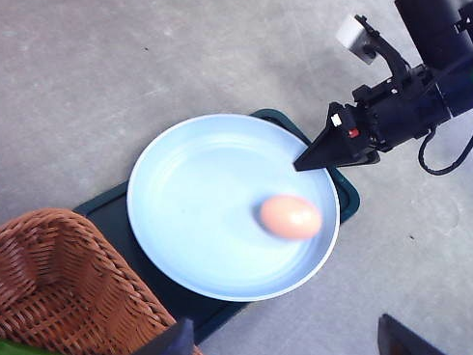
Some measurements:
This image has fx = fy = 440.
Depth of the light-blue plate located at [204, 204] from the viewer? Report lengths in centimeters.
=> Approximately 44 centimeters.
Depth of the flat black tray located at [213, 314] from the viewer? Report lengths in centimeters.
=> Approximately 39 centimeters.
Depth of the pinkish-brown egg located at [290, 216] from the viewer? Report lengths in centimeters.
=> Approximately 43 centimeters.
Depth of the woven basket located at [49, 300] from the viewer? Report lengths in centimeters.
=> Approximately 35 centimeters.
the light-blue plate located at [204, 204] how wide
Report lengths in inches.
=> About 8 inches across.
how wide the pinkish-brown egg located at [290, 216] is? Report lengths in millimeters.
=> Maybe 63 millimeters.
